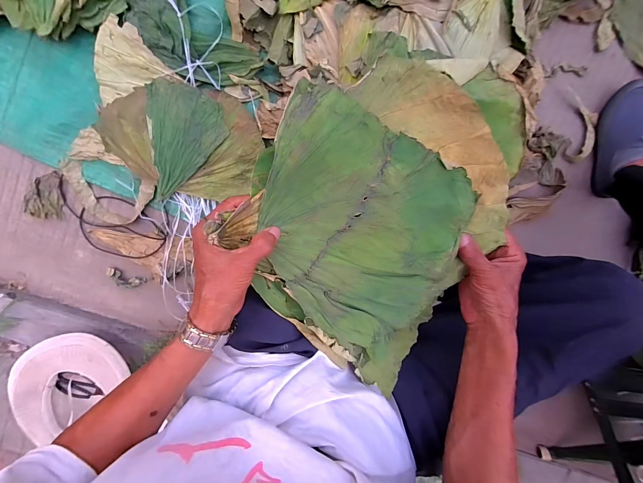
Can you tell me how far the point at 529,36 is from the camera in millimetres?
634

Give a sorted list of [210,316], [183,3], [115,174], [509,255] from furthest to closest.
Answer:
[115,174]
[183,3]
[509,255]
[210,316]

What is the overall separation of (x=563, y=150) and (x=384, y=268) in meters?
0.743

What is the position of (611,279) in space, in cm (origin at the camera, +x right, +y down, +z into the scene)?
(34.6, 4.5, 34.4)

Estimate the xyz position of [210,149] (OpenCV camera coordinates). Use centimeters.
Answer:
(-25.3, -20.9, 65.8)

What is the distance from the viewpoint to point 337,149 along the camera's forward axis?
0.873 ft

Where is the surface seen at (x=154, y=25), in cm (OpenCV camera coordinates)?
(-33.1, -42.8, 57.2)

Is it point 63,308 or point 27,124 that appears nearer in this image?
point 27,124

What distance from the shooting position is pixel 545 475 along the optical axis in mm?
804

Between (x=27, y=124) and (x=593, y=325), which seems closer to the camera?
(x=593, y=325)

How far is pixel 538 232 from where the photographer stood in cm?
94.6

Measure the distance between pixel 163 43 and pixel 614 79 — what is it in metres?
1.072

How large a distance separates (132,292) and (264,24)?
68.6cm

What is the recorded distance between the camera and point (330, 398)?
1.014 feet

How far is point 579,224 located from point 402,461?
0.866 m

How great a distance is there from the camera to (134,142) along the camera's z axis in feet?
2.054

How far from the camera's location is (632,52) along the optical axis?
71.2 centimetres

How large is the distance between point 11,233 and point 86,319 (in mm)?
259

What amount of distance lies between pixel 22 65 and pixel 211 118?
417 mm

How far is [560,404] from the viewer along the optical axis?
2.442 ft

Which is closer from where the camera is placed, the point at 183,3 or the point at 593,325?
the point at 593,325

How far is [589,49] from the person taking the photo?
0.703 metres

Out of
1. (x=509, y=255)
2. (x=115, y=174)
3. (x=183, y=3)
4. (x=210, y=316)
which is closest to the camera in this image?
(x=210, y=316)
